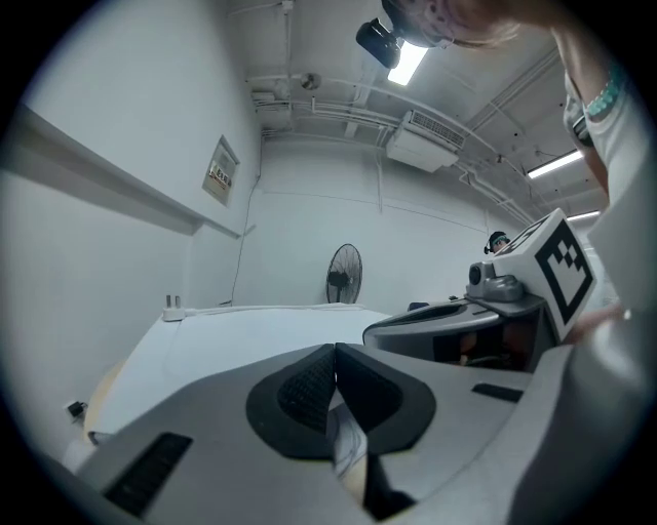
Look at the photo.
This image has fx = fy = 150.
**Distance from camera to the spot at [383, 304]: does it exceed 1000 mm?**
yes

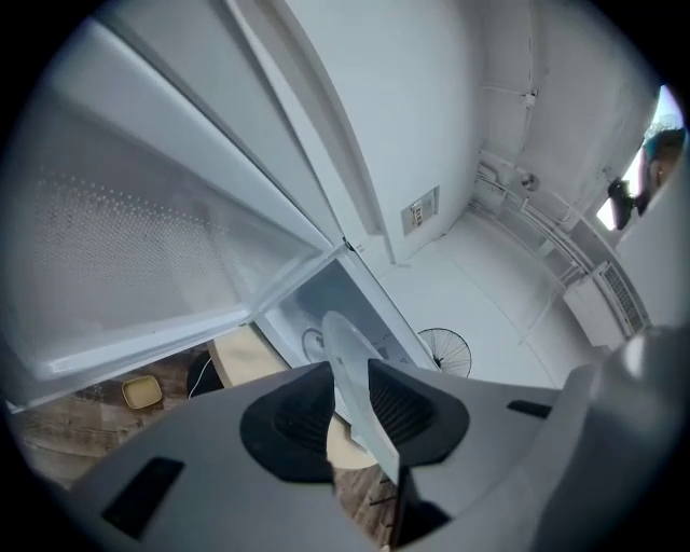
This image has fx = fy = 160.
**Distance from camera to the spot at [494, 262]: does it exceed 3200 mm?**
no

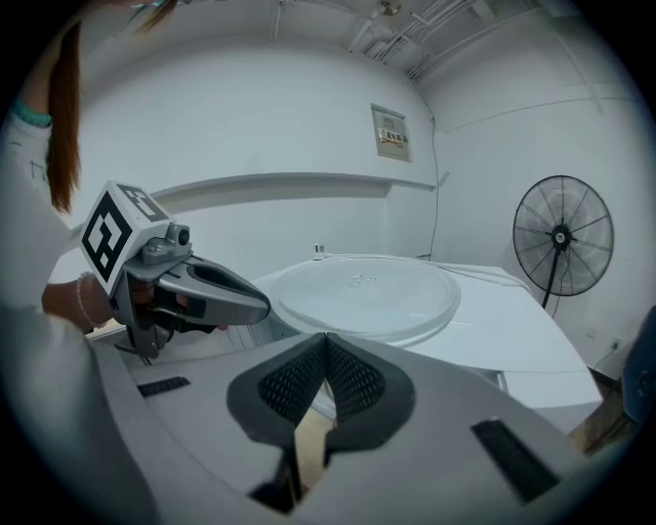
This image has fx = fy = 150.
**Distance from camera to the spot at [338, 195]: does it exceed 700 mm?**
yes

